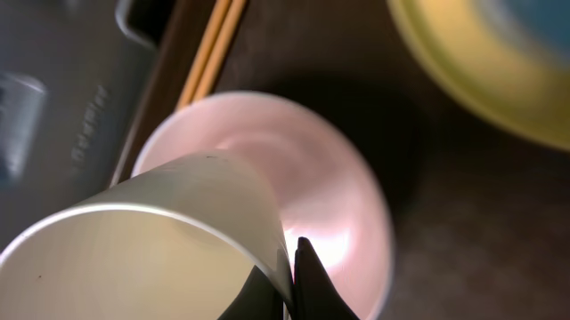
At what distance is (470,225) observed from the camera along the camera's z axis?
13.6 cm

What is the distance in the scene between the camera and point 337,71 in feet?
0.48

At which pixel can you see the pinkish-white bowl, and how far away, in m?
(329, 178), 0.134 m

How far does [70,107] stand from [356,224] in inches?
6.16

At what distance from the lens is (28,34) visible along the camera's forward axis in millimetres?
117

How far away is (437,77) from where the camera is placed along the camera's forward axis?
4.70 inches

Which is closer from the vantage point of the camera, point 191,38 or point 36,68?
point 36,68

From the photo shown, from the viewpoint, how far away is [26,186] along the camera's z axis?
15.4 cm

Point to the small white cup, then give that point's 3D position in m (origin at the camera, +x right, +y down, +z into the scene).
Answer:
(152, 249), at (-0.052, 0.037, 0.116)

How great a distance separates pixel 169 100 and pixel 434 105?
0.474ft

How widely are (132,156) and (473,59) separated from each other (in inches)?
7.60

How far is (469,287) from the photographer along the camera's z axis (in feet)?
0.46

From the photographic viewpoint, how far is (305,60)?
14.9 cm

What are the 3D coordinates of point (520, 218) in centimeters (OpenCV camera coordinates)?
(10.8, 2.7, 13.0)

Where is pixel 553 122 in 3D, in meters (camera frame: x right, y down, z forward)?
(0.109, -0.015, 0.115)

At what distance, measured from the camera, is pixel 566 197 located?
124 mm

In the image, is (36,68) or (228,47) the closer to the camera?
(36,68)

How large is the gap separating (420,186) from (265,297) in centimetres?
10.5

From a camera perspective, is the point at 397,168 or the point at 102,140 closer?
the point at 397,168
